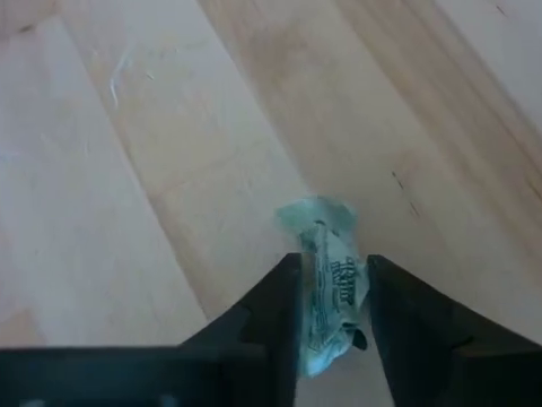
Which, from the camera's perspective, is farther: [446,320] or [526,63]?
[526,63]

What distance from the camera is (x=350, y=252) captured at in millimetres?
99

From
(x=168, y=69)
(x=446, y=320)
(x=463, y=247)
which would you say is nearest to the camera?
(x=446, y=320)

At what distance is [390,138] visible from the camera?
0.391ft

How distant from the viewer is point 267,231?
114 millimetres

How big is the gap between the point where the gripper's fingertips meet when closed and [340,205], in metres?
0.020

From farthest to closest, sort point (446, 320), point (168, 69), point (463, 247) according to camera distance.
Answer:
point (168, 69), point (463, 247), point (446, 320)

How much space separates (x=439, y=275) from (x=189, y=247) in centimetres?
7.7

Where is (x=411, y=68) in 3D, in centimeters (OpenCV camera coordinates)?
(5.0, -4.8, 12.5)

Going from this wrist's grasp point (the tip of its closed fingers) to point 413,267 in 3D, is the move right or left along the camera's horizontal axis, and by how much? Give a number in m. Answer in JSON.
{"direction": "right", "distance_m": 0.024}

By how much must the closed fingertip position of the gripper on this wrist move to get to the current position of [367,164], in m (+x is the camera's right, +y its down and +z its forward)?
(0.012, -0.033, 0.009)

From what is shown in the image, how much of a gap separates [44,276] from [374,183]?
0.346 feet

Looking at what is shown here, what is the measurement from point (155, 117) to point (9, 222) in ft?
0.182

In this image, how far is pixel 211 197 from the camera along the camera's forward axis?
0.388ft

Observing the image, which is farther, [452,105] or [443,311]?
[452,105]

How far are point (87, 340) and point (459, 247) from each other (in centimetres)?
11.5

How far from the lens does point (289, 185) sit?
117 mm

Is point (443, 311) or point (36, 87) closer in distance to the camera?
point (443, 311)

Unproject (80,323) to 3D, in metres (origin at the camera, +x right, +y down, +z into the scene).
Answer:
(-0.056, 0.035, 0.111)

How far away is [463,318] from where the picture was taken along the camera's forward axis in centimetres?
6.4

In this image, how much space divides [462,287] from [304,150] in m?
0.065

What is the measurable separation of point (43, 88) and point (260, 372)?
0.129 m

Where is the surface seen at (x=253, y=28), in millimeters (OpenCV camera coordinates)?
(-6, -63, 133)

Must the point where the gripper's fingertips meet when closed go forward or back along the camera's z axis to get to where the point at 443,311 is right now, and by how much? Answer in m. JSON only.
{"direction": "back", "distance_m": 0.041}

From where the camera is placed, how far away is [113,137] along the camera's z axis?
12.6cm

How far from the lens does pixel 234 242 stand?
114mm

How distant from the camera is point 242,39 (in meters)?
0.132
